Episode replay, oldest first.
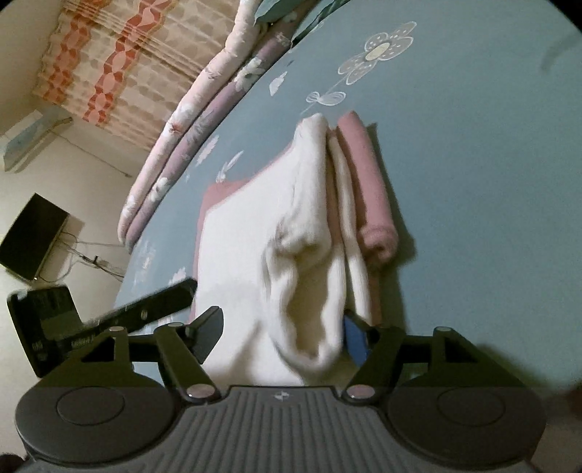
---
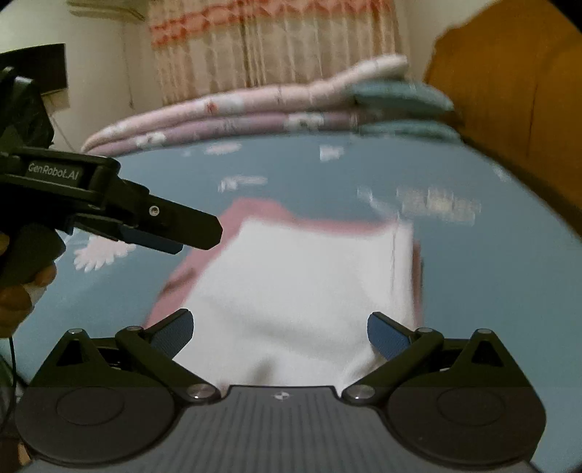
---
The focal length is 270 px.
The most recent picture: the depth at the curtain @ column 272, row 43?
187.2 centimeters.
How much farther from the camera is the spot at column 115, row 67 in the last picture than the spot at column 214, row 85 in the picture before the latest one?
85.9 centimeters.
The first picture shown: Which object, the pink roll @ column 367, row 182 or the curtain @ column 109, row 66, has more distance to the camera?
The curtain.
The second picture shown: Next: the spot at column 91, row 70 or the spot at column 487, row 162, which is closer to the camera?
The spot at column 487, row 162.
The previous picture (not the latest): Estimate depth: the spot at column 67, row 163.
197.1 centimeters.
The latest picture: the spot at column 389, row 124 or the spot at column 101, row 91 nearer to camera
The spot at column 389, row 124.
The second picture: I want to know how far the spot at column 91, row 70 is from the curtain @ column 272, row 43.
164.0 centimeters.
